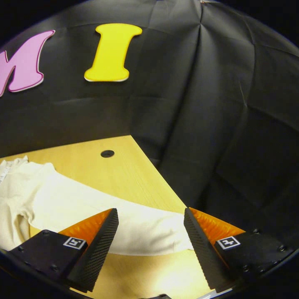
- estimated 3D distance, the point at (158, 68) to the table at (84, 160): 0.494 metres
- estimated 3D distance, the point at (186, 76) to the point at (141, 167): 0.492 metres
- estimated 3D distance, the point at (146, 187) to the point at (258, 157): 0.425 metres
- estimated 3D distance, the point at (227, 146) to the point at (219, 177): 0.170 metres
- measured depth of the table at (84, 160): 0.442 metres
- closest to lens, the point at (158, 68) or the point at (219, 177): the point at (158, 68)
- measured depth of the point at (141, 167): 0.437 metres
